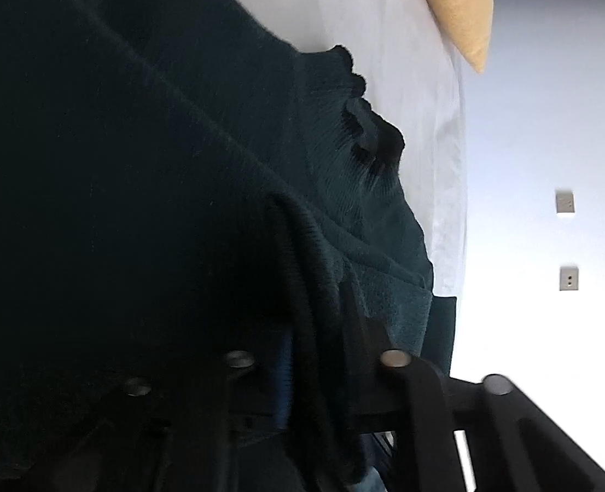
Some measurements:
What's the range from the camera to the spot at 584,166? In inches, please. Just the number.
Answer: 50.8
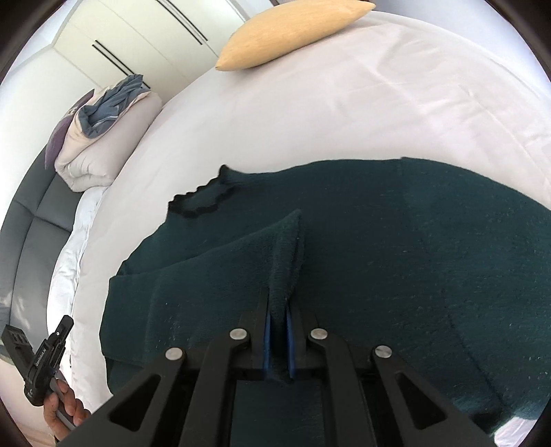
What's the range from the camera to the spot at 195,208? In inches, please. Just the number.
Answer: 9.2
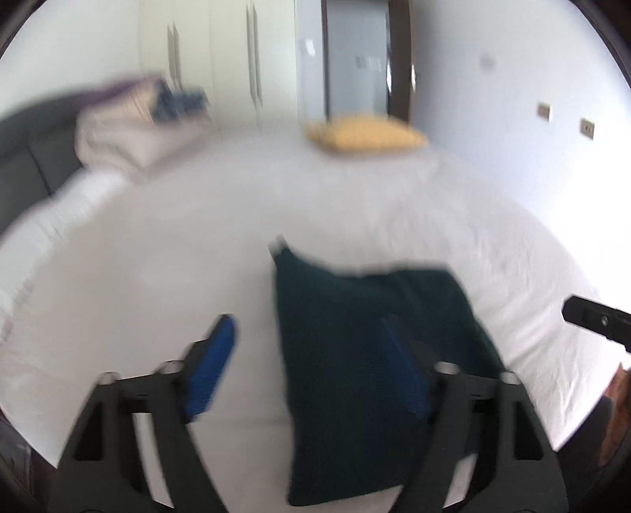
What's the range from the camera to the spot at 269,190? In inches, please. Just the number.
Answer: 24.3
